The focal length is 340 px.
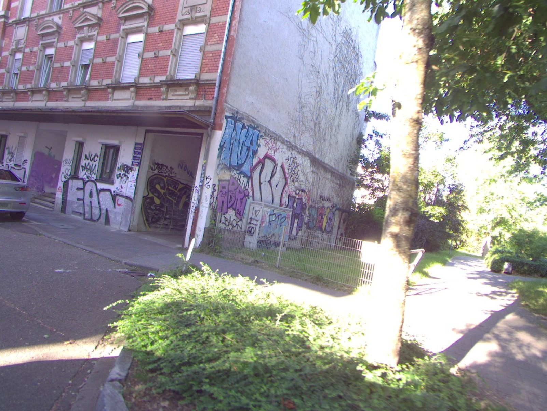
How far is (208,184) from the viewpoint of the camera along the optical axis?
9.87 m

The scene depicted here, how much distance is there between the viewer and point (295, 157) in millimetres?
13544

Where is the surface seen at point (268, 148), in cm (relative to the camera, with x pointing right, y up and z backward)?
(-15, 189, -1184)

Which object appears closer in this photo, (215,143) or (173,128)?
(215,143)

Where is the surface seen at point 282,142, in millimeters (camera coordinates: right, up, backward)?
(352, 2225, -12594)

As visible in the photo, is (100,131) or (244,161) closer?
(244,161)

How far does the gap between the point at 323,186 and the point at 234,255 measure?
780 centimetres

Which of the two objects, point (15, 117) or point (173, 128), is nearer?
point (173, 128)

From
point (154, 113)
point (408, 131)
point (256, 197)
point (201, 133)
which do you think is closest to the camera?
point (408, 131)

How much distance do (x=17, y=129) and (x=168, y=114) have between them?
1140cm

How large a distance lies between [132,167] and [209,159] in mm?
3408

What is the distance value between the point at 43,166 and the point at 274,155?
1080 centimetres

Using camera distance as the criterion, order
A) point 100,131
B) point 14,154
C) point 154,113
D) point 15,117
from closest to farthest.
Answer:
point 154,113 → point 100,131 → point 15,117 → point 14,154

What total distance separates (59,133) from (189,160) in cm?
618

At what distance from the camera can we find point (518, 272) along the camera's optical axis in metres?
20.3

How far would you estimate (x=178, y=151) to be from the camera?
12812mm

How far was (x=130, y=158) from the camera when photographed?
466 inches

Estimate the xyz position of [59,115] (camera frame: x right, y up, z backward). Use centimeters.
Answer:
(-738, 298, -1234)

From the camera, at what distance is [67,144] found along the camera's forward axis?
1401 centimetres

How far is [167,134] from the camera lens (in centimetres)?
1102

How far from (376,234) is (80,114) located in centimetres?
1595

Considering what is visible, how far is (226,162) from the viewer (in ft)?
33.4

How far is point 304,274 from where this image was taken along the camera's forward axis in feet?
27.4
